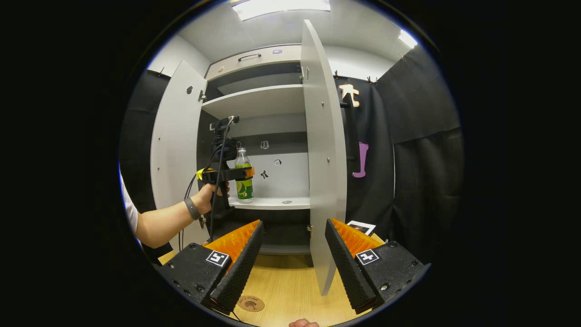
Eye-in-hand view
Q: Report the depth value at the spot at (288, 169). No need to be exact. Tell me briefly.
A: Looks like 736 millimeters.
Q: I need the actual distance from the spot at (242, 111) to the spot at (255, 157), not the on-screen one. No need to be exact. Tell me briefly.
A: About 291 millimeters, straight-line.
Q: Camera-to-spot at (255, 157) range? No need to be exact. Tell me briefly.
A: I'd say 766 millimeters.
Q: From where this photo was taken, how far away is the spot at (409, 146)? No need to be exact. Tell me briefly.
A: Somewhere near 780 millimeters.
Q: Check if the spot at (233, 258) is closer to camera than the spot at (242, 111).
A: Yes.
